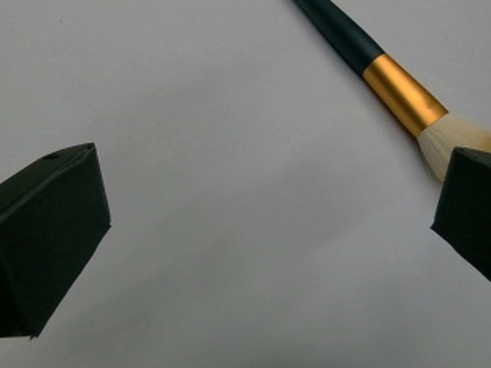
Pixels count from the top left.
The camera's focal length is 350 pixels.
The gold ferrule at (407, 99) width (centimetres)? 1.9 centimetres
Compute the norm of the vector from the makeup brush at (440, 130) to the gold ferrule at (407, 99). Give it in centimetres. 2.4 centimetres
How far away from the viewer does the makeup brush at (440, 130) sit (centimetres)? 16.9 centimetres
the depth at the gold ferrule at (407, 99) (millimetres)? 178 millimetres
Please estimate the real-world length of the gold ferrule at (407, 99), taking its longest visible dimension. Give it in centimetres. 4.5 centimetres
